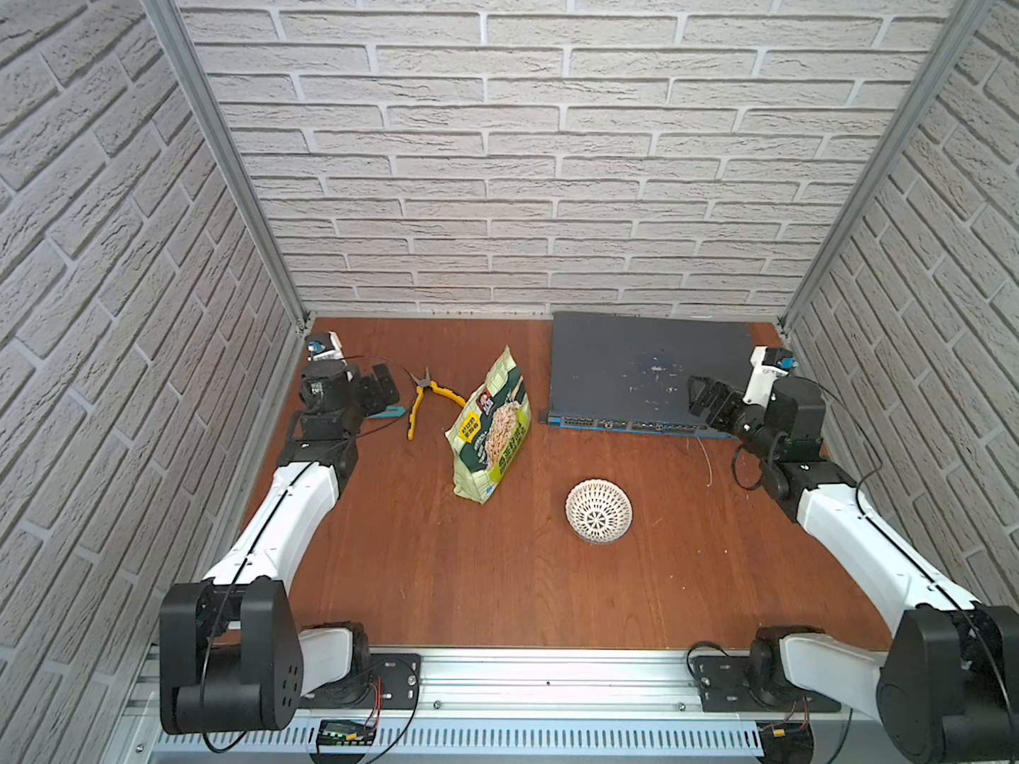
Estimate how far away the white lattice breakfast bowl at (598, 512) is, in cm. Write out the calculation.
Edge pixels: (575, 488), (621, 535)
Actual size: about 10.9 cm
Apparent size = sqrt((621 - 575)^2 + (535 - 488)^2) = 66 px
Focal length: about 510 px
Depth = focal length * actual size / apparent size = 510 * 10.9 / 66 = 84.2 cm
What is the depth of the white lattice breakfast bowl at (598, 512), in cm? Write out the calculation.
Edge pixels: (575, 535), (621, 489)
Actual size: about 11.3 cm
Apparent size = sqrt((621 - 575)^2 + (535 - 489)^2) = 65 px
Depth = focal length * actual size / apparent size = 510 * 11.3 / 65 = 88.7 cm
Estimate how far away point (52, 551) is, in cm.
61.0
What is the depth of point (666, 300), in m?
1.239
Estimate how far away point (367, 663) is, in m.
0.690
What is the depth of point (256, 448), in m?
1.066
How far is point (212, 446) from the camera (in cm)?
92.9
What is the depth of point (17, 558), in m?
0.566
